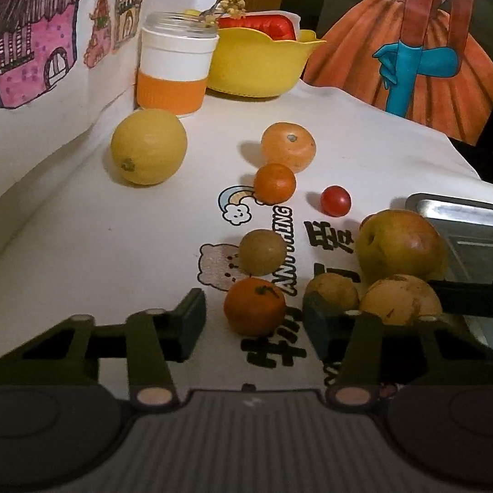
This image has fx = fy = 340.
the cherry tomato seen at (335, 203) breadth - 0.024m
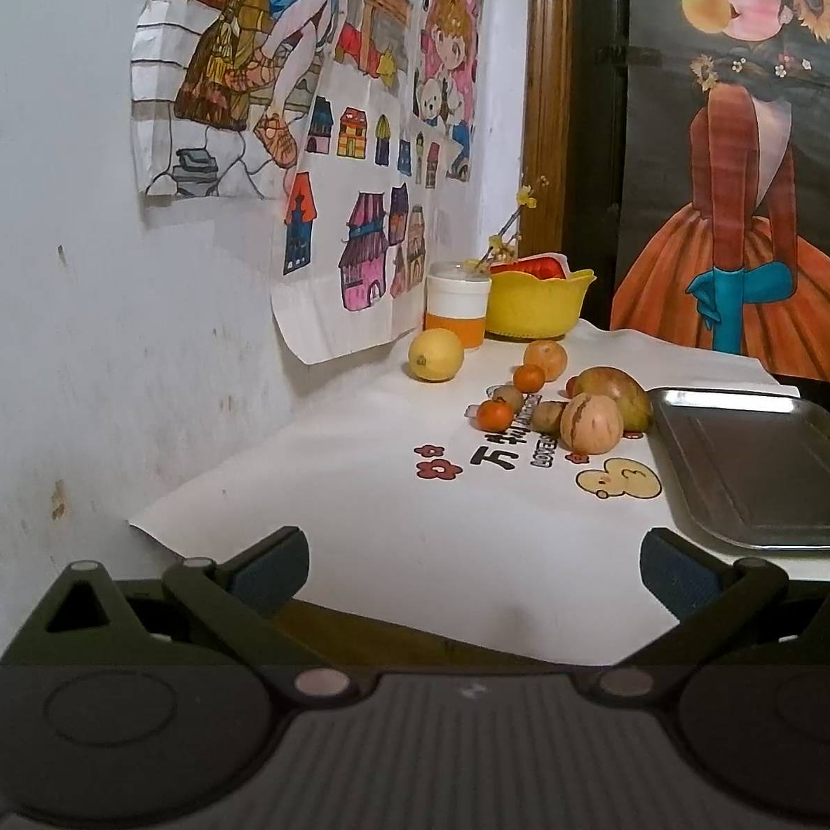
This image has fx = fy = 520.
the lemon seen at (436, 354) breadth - 0.057m
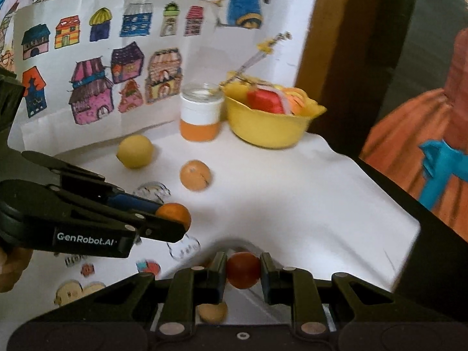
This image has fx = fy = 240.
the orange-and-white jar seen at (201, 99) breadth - 0.075m
